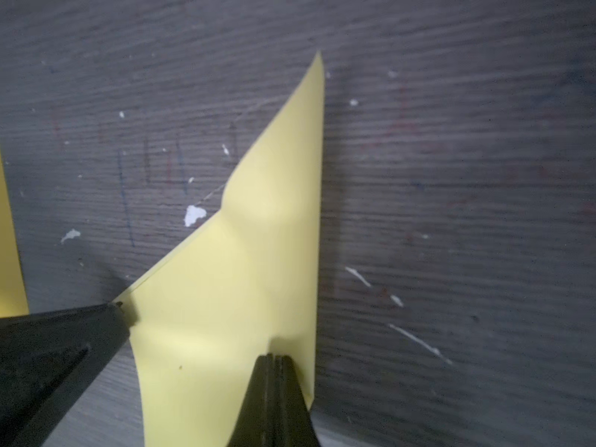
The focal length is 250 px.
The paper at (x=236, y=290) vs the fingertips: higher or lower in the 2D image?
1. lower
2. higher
2
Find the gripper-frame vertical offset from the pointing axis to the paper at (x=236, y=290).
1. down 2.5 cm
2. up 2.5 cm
2
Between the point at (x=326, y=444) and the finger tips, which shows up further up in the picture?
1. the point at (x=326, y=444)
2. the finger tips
2
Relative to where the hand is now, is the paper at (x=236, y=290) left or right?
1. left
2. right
1
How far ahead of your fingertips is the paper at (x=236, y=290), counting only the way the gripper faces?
1.2 cm
